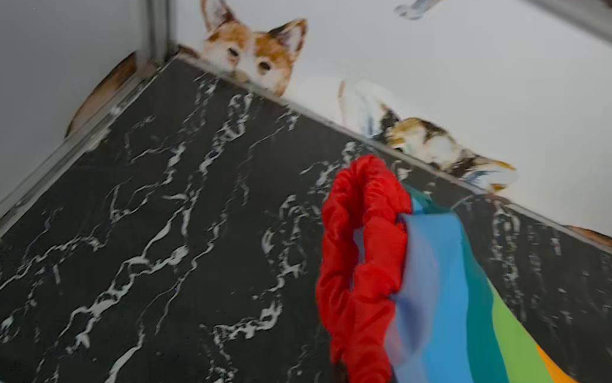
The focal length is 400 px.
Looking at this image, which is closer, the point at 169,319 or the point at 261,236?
the point at 169,319

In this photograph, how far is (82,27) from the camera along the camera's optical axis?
1.541 feet

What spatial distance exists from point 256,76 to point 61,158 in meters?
0.252

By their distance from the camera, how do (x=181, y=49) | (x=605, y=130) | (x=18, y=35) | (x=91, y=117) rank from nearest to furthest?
(x=18, y=35) → (x=605, y=130) → (x=91, y=117) → (x=181, y=49)

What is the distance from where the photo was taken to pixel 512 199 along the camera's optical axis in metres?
0.572

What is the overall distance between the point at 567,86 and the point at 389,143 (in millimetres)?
245

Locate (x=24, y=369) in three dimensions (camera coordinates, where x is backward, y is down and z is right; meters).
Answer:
(-0.349, 0.125, -0.210)

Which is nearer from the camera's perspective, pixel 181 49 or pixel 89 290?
pixel 89 290

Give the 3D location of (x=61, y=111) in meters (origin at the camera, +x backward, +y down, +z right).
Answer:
(-0.493, -0.087, -0.272)

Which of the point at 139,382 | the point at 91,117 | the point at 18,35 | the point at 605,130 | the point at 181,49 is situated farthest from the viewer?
the point at 181,49

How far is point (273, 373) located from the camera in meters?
0.378

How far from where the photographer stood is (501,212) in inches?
21.31

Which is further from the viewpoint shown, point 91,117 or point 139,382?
point 91,117

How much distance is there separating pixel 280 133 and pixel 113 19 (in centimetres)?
23.5

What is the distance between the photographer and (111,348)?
0.367 metres

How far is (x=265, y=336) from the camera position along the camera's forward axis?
39.4 cm

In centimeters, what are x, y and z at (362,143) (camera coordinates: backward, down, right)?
(-55.5, -6.4, 8.2)

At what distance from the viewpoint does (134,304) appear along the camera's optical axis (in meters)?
0.389

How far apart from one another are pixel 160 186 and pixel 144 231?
5.3 cm

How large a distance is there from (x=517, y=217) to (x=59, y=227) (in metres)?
0.547

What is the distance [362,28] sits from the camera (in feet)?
1.538

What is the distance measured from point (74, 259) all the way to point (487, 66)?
0.468m

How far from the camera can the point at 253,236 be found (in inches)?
17.59
